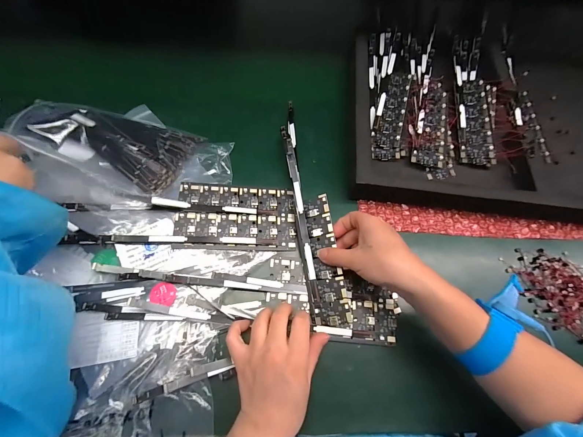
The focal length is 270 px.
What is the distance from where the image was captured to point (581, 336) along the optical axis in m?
0.278

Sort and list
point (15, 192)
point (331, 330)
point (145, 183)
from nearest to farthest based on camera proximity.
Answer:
point (15, 192)
point (331, 330)
point (145, 183)

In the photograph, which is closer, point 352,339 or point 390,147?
point 352,339

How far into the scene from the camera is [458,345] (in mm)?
208

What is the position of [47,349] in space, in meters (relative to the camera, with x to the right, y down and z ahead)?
(-0.165, 0.089, 0.180)

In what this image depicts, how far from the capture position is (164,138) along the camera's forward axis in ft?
1.087

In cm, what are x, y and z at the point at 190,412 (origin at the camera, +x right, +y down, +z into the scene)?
(-8.9, 17.2, 23.6)

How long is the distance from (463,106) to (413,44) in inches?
5.21

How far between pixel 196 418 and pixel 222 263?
0.138m

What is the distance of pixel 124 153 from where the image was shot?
309mm

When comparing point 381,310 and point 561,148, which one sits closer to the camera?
point 381,310

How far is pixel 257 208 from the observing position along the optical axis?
31.0cm

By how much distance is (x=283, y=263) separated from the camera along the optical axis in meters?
0.289

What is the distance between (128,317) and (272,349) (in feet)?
0.463

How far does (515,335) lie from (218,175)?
1.037ft

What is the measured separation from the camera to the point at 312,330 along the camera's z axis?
0.261m

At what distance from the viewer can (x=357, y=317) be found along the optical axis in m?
0.272

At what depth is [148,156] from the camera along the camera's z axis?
312 millimetres

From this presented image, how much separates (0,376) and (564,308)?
0.480 metres

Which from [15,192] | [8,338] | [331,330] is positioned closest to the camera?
[8,338]

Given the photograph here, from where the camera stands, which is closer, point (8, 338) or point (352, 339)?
point (8, 338)

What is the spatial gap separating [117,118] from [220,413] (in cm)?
35.6

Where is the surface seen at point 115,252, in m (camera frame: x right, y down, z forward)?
(-0.182, 0.036, 0.275)
